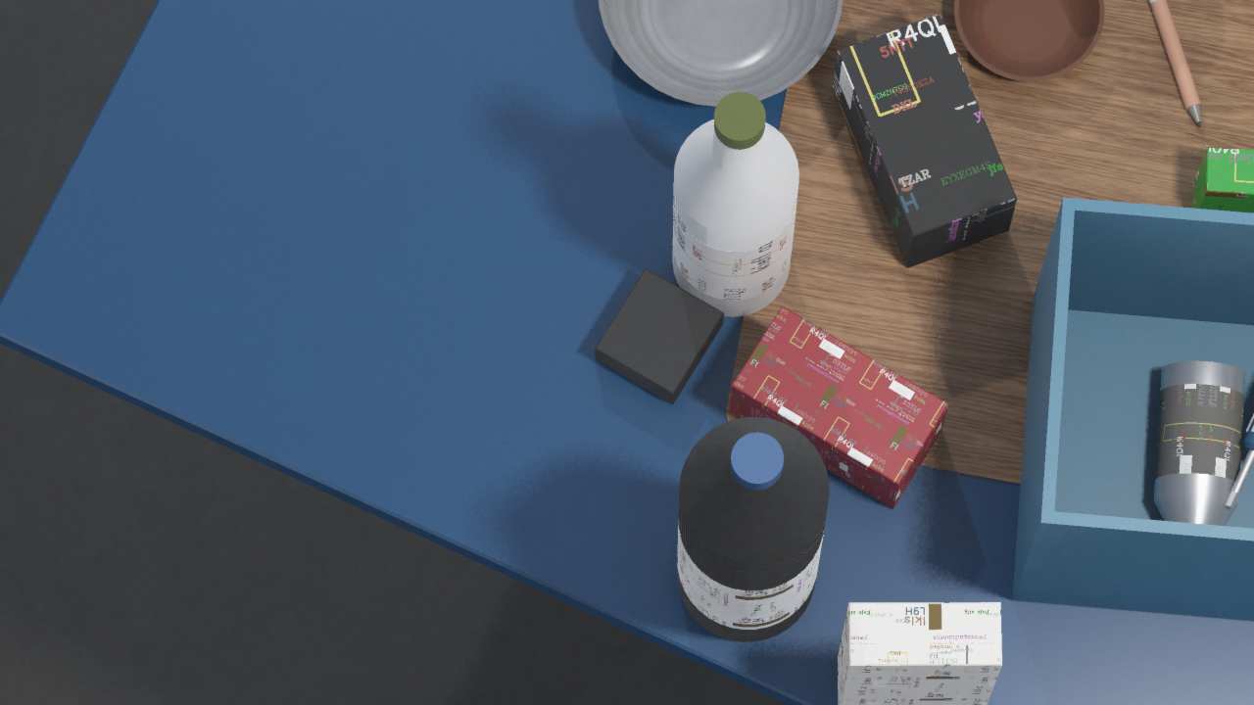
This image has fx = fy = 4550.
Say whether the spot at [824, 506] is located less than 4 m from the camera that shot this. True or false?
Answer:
true
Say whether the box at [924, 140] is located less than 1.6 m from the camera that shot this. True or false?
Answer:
false
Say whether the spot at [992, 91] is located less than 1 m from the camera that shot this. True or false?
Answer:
false
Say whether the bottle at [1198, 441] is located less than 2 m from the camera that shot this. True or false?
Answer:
false
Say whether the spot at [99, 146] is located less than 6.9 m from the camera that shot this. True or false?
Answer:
true
